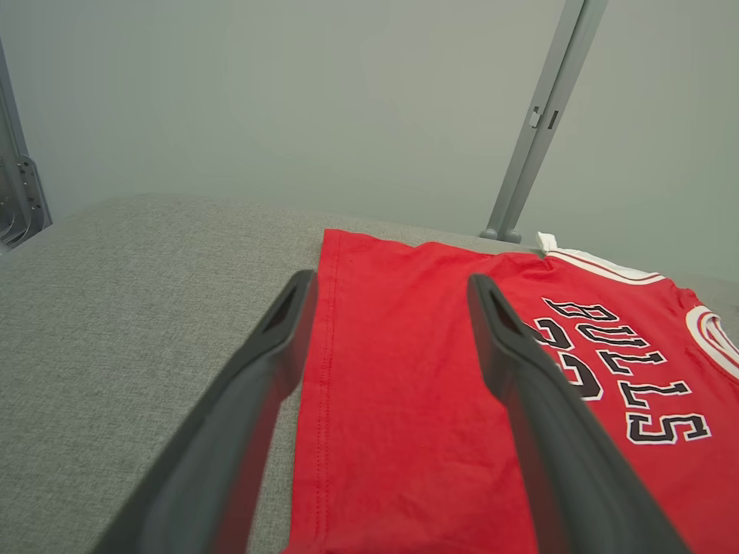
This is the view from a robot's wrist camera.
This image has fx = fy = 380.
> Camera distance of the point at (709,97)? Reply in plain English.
The distance from the camera to the point at (709,97) is 26 inches.
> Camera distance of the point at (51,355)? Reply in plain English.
The distance from the camera to the point at (51,355) is 9 inches.
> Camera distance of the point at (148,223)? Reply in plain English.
The distance from the camera to the point at (148,223) is 15 inches.
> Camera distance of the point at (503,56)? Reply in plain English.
The distance from the camera to the point at (503,56) is 25 inches.
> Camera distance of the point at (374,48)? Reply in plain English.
The distance from the camera to the point at (374,48) is 25 inches.
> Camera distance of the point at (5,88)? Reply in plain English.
The distance from the camera to the point at (5,88) is 25 inches.
